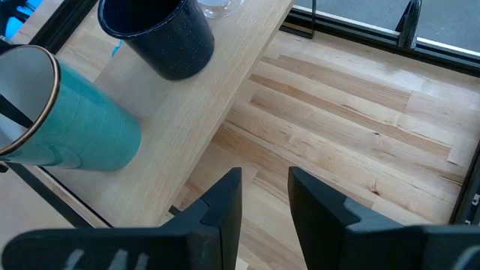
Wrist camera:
To aim the arm at the black mug @ [161, 37], jog it 3 inches to the left and 2 inches up.
Only counting the approach direction, the black mug @ [161, 37] is forward of the fingertip plane by 6 inches.
